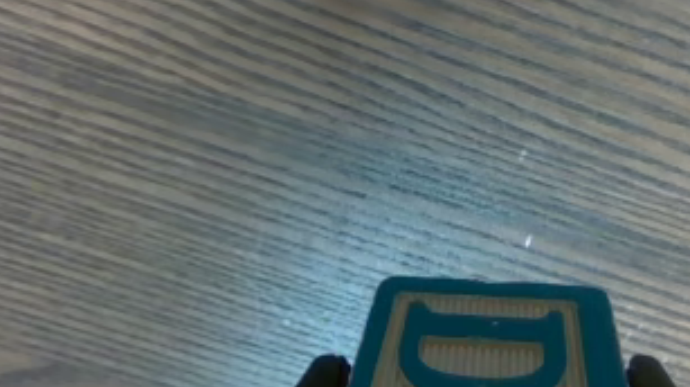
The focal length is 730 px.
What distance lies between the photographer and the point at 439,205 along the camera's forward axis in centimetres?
17.7

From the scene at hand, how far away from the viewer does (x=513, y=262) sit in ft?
0.590

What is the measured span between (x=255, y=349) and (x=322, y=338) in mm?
19

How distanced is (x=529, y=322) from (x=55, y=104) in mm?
139

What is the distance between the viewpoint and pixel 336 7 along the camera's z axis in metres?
0.161

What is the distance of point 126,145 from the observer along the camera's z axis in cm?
18.6

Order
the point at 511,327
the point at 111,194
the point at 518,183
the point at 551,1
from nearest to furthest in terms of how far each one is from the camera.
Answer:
the point at 511,327 < the point at 551,1 < the point at 518,183 < the point at 111,194

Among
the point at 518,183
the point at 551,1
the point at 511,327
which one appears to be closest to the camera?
the point at 511,327

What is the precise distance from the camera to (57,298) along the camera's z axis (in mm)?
211

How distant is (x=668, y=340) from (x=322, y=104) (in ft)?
0.350

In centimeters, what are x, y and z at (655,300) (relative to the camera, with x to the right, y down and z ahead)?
(7.8, 2.7, 17.7)

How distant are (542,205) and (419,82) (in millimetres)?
42

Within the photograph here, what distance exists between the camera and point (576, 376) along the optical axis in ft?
0.254

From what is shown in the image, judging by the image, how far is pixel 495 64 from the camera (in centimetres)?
15.9

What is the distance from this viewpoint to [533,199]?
0.171 m

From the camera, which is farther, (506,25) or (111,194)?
(111,194)

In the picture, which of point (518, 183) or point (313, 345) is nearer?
point (518, 183)

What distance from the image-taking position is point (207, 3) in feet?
0.546

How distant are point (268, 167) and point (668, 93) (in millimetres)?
95

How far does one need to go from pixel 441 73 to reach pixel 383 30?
1.6 cm

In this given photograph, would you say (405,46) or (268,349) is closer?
(405,46)

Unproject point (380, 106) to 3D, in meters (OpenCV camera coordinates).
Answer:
(0.009, -0.020, 0.169)

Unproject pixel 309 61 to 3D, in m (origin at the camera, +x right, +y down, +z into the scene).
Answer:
(-0.008, -0.030, 0.168)
